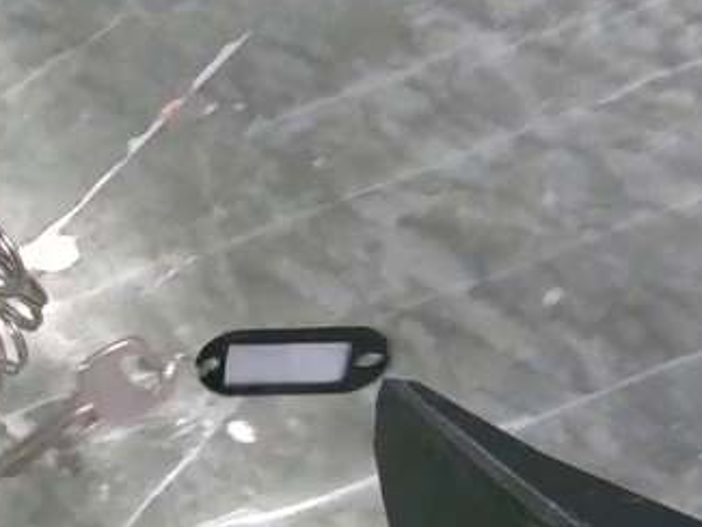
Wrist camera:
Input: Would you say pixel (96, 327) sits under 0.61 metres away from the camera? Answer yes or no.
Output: yes
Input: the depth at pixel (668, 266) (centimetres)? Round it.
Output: The depth is 28 centimetres.
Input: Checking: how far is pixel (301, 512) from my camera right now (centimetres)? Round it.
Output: Somewhere near 27 centimetres.
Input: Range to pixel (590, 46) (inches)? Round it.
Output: Roughly 11 inches from the viewpoint.
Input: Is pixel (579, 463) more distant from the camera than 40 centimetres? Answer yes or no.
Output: no
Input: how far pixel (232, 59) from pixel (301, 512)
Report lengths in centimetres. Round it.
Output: Looks like 14 centimetres.
